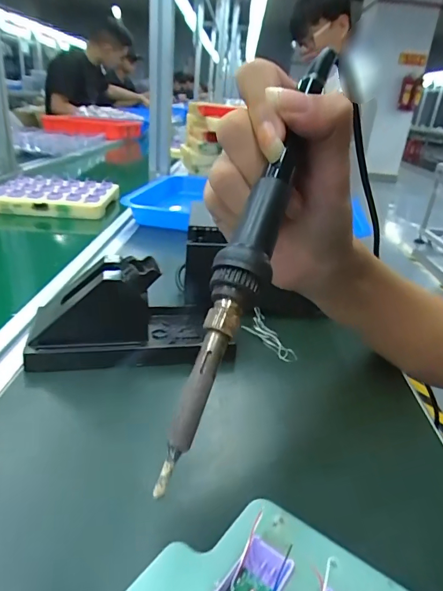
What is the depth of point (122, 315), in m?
0.30
